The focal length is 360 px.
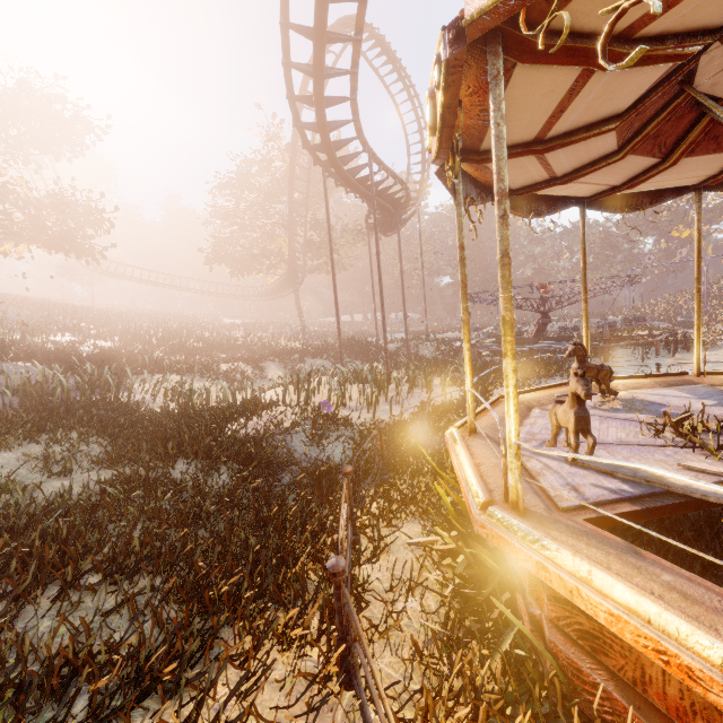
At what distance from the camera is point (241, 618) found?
3.49 meters

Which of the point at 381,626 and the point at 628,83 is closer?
the point at 628,83

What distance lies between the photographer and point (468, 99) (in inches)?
131

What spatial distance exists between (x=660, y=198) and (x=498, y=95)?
6234 mm

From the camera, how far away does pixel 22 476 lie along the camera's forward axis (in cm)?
643

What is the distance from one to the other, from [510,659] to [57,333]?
111 feet

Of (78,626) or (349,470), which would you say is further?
(349,470)

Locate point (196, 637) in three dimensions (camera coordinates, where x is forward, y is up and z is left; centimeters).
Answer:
(306, -234, 140)

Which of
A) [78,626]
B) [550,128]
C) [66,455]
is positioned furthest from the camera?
[66,455]

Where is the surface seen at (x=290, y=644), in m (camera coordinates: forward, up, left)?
(3.46, -2.71, 0.68)

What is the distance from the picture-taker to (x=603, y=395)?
244 inches

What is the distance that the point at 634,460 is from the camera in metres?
3.74

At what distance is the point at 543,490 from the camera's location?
3.34 metres

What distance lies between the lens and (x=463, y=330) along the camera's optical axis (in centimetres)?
458

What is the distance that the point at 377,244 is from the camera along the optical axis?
48.3ft

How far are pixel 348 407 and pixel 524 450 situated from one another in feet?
25.2

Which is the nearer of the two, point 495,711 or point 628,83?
point 495,711

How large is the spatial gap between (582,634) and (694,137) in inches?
236

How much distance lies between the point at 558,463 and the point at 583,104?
345 centimetres

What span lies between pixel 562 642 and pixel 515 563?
70 cm

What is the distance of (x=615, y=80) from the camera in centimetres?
302

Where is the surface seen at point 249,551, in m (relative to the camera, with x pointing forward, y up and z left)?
(4.78, -2.52, 1.49)

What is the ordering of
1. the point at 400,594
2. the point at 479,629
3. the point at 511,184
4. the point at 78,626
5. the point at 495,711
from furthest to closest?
the point at 511,184, the point at 400,594, the point at 479,629, the point at 78,626, the point at 495,711
